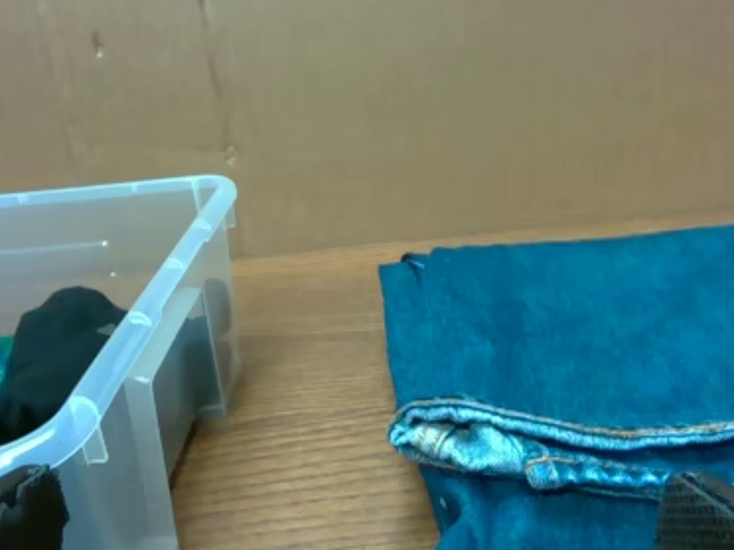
Operator: Horizontal alignment with the jeans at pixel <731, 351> requires moving which way, left or right?
1) right
2) left
Robot: 1) right
Operator: How far laterally do the gripper fingers have to travel to be aligned with the black garment at pixel <64, 330>?
1) 7.2 inches to the right
2) 7.2 inches to the left
Robot: 2) 7.2 inches to the left
Operator: How far forward of the tool tip is the jeans, along the tool axis?
1) 8.4 inches
2) 5.8 inches
Robot: 1) 8.4 inches
Operator: What's the distance from my viewpoint to the black garment at pixel <64, 330>?
1) 8.5 inches
2) 15.4 inches
3) 27.6 inches
Robot: 2) 15.4 inches
